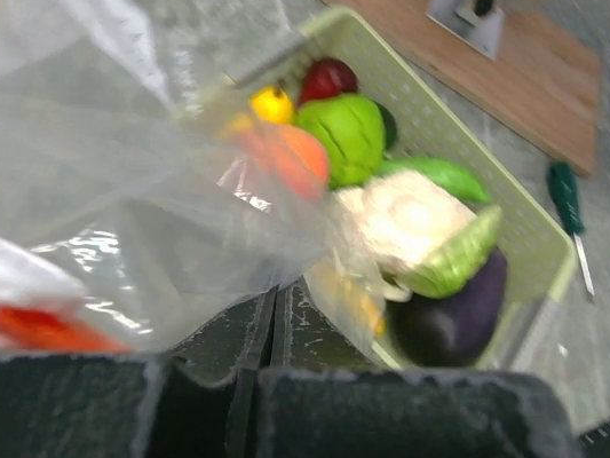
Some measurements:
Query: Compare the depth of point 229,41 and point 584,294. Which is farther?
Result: point 584,294
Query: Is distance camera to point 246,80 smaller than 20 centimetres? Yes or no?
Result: no
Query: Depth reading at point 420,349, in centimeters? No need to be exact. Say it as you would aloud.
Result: thirty-six centimetres
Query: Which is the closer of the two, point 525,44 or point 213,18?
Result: point 213,18
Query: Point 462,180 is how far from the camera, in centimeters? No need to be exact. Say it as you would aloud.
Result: forty centimetres
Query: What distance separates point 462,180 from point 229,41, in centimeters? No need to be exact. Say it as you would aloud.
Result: twenty-four centimetres
